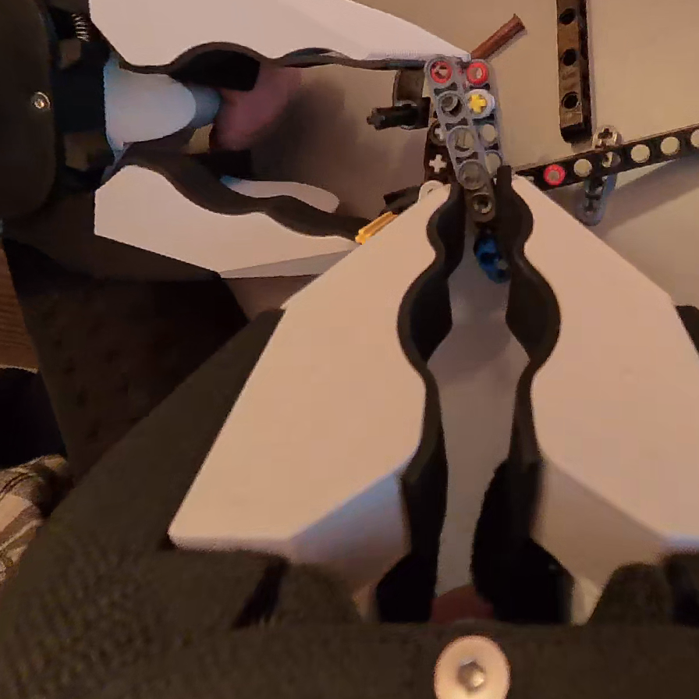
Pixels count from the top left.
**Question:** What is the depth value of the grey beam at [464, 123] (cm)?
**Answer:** 13.5 centimeters

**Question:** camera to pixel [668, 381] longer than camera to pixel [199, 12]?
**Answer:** no

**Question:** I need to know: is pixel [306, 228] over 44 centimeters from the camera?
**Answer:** no

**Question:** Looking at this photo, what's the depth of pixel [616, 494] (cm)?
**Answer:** 6.7 centimeters

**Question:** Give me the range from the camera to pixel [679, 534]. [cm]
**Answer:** 6.2 centimeters

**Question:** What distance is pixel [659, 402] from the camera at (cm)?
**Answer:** 7.4 centimeters

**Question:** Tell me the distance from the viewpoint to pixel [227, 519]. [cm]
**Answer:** 7.3 centimeters

